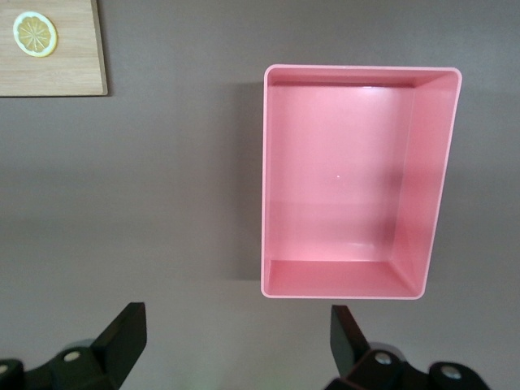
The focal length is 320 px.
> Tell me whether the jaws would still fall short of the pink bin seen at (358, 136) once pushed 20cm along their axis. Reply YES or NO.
YES
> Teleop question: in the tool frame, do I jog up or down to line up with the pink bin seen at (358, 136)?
Up
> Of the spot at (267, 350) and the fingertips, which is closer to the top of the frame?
The fingertips
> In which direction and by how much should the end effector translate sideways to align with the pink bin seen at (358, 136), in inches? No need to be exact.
Right: 7in
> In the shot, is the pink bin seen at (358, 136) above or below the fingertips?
Above
